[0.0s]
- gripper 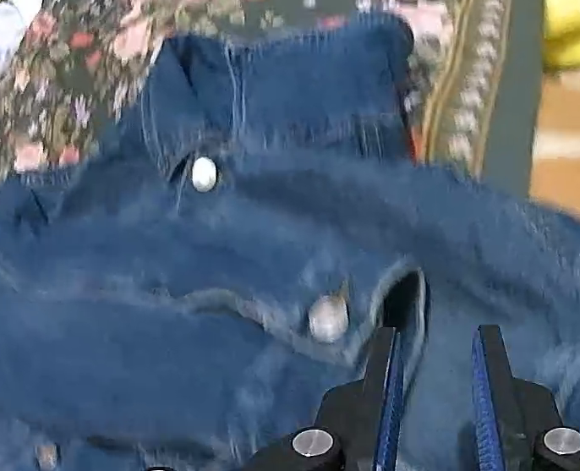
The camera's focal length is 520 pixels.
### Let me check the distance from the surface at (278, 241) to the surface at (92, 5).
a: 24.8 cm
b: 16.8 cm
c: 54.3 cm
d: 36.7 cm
c

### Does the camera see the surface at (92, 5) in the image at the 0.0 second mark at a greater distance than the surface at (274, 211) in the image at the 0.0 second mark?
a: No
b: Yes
b

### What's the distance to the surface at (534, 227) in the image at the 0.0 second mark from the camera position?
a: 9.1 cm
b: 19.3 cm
b

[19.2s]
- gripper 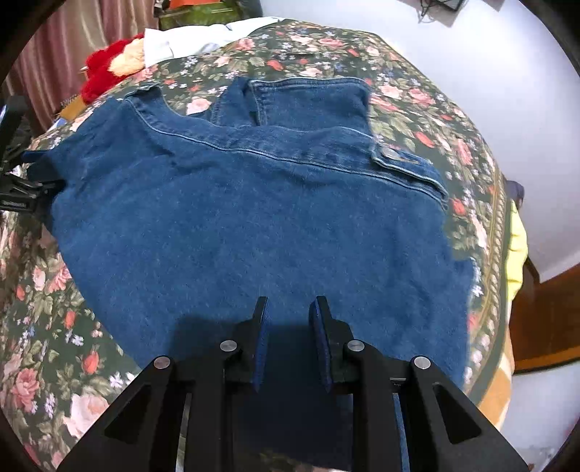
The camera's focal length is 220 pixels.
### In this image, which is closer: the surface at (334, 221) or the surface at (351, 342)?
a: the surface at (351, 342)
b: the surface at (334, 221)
a

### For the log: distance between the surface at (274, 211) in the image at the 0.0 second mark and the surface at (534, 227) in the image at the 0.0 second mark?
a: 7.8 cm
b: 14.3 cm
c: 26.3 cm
b

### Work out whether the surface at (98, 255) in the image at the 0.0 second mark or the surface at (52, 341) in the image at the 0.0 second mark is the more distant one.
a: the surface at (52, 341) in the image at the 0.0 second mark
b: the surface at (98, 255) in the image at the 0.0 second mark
b

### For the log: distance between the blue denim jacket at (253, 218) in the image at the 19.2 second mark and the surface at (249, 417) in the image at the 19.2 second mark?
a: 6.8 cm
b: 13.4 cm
b

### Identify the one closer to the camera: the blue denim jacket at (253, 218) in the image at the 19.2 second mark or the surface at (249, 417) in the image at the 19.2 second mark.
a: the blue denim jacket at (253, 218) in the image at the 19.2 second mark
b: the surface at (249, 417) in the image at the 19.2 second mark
b

